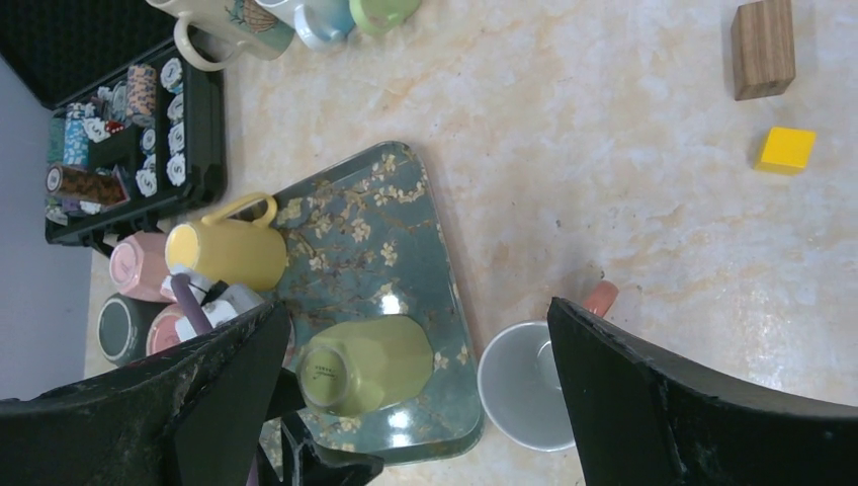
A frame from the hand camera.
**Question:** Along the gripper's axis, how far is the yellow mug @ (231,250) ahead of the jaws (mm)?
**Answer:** About 205 mm, forward only.

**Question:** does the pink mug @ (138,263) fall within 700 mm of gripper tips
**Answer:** yep

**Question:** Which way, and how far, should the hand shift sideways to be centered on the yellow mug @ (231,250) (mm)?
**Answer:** 198 mm to the left, roughly.

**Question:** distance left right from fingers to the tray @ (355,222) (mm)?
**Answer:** It comes to 74 mm to the left.

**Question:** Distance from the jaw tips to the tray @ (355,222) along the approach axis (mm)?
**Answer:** Something like 242 mm.

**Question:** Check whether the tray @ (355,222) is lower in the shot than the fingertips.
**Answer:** Nope.

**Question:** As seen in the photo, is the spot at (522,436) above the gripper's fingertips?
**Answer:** Nope.

